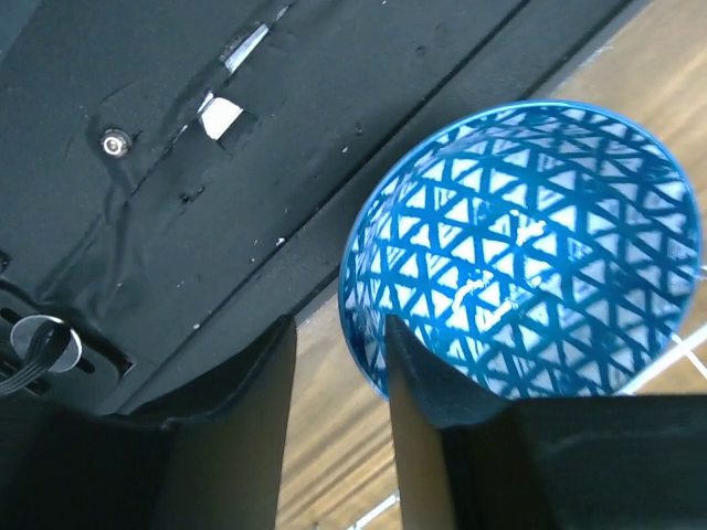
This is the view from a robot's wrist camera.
Is the bowl at (x=531, y=243) nearer than 9.2 inches to the camera or not? Answer yes or no. yes
Is the black base rail at (x=166, y=133) nearer than 3 inches to the camera or not? Answer yes or no. no
Is point (x=200, y=20) nearer than 3 inches to the camera or not? Answer yes or no. no
